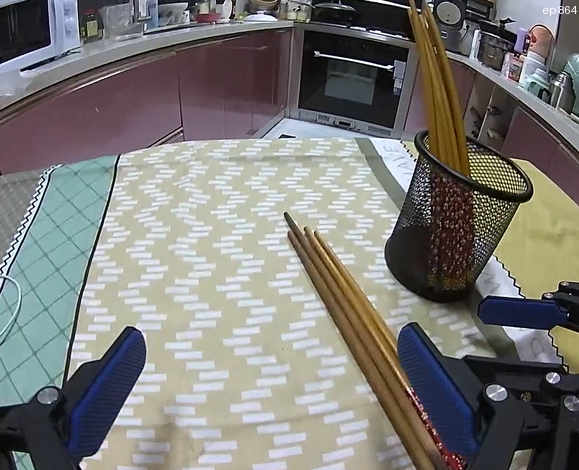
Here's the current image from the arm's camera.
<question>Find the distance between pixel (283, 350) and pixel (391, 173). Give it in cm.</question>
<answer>24.0 centimetres.</answer>
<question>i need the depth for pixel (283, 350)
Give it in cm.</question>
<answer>17.4 centimetres.</answer>
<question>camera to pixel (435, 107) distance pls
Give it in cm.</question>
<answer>19.6 centimetres.</answer>
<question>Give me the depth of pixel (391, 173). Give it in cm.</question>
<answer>33.5 centimetres.</answer>
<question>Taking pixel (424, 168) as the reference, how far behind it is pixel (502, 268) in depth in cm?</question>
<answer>6.1 centimetres.</answer>
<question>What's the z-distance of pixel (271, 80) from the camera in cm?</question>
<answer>189.4 centimetres.</answer>
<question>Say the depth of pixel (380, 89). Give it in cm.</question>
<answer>204.5 centimetres.</answer>
